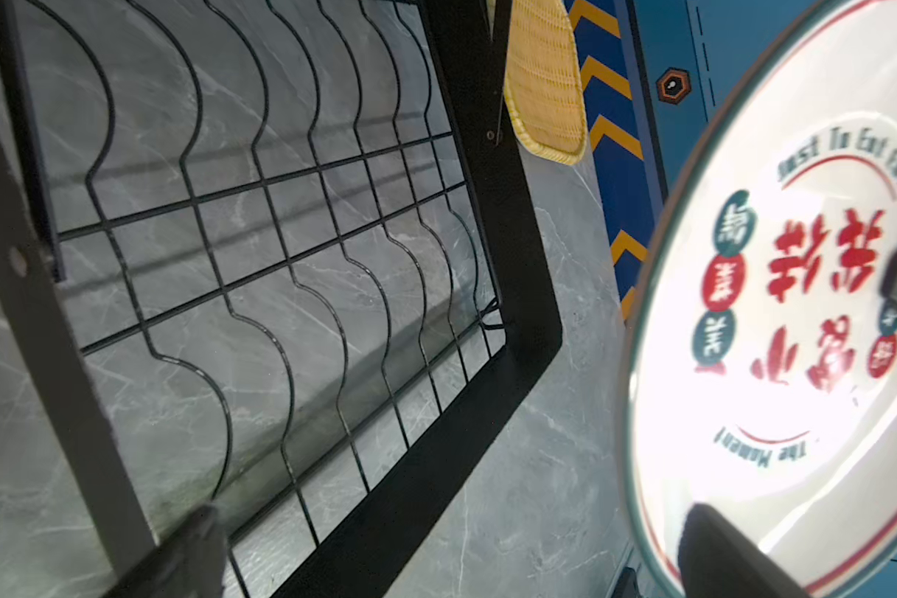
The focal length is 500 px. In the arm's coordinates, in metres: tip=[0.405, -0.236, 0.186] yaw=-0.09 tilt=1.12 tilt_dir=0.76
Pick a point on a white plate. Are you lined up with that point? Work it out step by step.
White plate: at (884, 138)
Spot straight below the gripper: (110, 469)
Offset right in the picture ≈ 0.106 m
Offset up in the picture ≈ 0.096 m
Picture right, in the arm's axes = (cos(yaw), sin(yaw)) = (cos(-0.09), sin(-0.09)) = (0.996, -0.090)
Picture up, in the arm's axes = (-sin(yaw), cos(yaw)) = (0.090, 0.996)
Move = offset right × picture right + offset up × picture up = 0.106 × (0.996, -0.090) + 0.096 × (0.090, 0.996) = (0.114, 0.086) m
Target = tip + move = (0.405, -0.236) + (0.114, 0.086) = (0.519, -0.150) m
Length of the move = √(0.114² + 0.086²) = 0.143 m
Lined up (within 0.02 m)? 0.143 ≥ 0.02, so no
